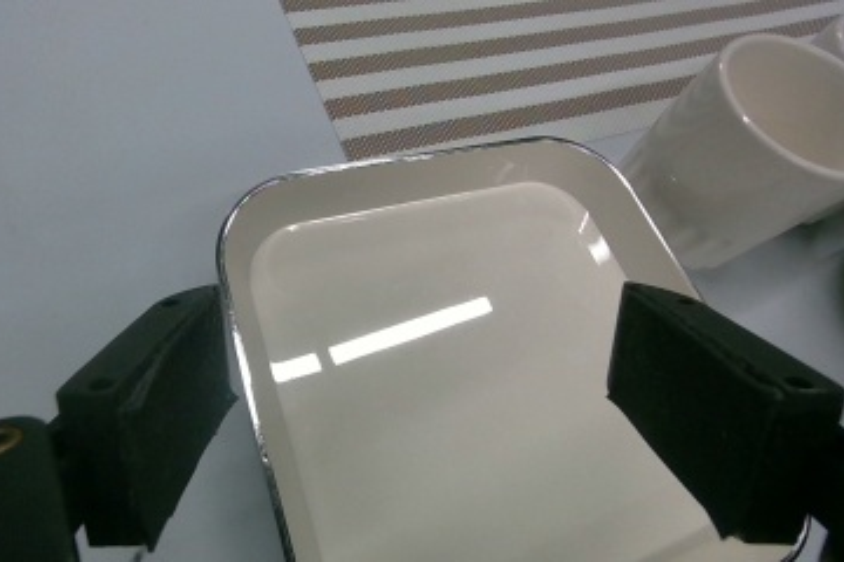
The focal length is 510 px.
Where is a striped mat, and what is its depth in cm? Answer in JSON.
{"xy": [528, 59], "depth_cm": 25.5}
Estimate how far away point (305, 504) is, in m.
0.149
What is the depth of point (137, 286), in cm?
17.1
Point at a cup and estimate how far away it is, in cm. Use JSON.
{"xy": [765, 141], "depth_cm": 15.4}
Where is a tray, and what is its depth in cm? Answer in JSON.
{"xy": [437, 235], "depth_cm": 19.7}
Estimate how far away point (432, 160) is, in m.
0.185
